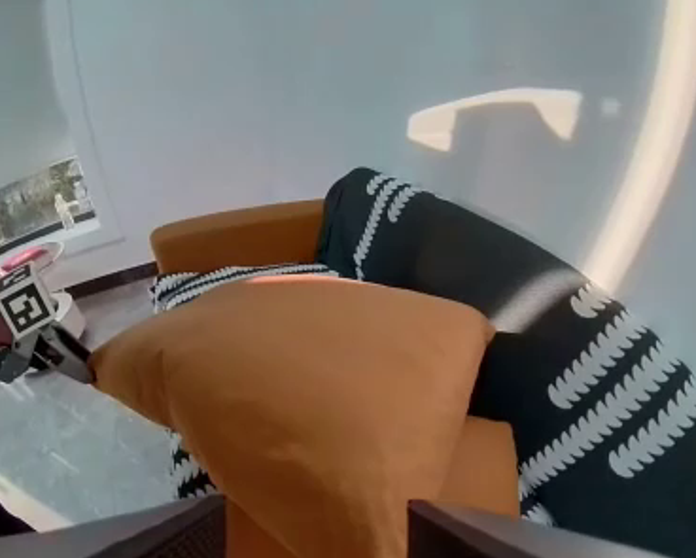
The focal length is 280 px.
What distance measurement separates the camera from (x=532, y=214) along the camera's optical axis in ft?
1.595

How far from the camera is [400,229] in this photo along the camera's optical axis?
27.74 inches

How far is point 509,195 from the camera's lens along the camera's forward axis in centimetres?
52.3

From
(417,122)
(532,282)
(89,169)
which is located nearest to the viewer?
(532,282)

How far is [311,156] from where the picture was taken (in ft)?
3.958

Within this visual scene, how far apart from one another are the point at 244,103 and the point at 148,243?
2.971 ft

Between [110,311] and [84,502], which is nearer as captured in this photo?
[84,502]

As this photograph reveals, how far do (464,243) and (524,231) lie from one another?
0.372 feet

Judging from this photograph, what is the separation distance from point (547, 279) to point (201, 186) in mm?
1574

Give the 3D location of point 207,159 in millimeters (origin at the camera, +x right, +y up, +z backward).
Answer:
(-706, 654, -1407)

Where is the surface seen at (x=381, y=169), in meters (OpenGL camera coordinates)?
(0.098, 0.322, -0.855)

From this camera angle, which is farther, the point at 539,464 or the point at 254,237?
the point at 254,237

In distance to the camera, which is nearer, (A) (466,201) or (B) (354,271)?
(A) (466,201)

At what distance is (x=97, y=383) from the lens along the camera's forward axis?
0.322 m

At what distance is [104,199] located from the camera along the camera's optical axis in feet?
4.046

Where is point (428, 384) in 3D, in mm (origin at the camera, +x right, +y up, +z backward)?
(66, -82, -216)

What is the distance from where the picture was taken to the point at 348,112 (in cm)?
95.1

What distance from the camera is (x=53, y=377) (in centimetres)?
82.3

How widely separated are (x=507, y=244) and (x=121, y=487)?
3.767 ft

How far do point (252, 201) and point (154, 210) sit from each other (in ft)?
1.783

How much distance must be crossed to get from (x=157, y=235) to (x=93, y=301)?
3.579 ft

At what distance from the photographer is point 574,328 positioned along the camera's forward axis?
0.372 metres

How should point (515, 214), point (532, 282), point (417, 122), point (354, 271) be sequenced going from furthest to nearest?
point (354, 271) > point (417, 122) > point (515, 214) > point (532, 282)
